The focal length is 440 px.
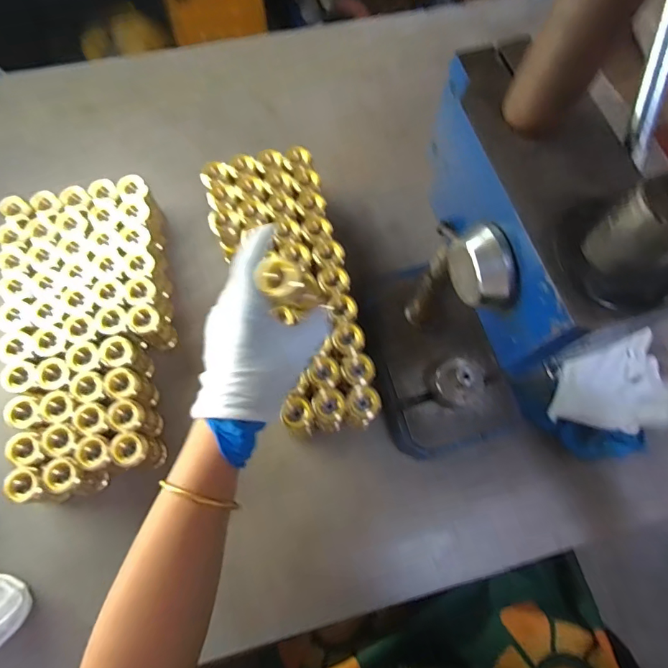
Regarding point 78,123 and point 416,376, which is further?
point 78,123

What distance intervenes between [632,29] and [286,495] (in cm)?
87.4

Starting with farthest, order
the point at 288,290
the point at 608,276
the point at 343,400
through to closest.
the point at 343,400 → the point at 288,290 → the point at 608,276

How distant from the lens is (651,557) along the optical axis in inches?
39.42

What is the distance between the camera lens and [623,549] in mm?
1029

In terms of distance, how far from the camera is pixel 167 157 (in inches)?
22.75

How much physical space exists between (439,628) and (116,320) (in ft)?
1.509

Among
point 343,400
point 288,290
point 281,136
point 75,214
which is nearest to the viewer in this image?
point 288,290

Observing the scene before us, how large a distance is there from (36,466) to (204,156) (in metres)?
0.411

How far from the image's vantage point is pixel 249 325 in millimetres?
318

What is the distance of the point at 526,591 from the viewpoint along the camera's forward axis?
0.461 meters

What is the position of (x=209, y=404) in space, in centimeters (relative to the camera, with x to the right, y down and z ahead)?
(-9.1, 5.2, 32.1)

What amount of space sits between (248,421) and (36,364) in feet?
0.888

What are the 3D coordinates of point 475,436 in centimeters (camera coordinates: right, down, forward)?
(14.1, 10.2, 43.9)

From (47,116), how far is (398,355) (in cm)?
59.4

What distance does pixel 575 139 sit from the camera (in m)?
0.213

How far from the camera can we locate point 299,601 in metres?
0.422

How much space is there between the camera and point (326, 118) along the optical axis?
62.5 cm

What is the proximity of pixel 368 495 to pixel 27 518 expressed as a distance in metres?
0.337

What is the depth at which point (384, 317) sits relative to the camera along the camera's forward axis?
1.541 feet

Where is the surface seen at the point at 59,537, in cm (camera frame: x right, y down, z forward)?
(-27.5, 20.4, 43.9)

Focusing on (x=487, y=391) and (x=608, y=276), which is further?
(x=487, y=391)

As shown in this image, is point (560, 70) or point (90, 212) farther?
point (90, 212)
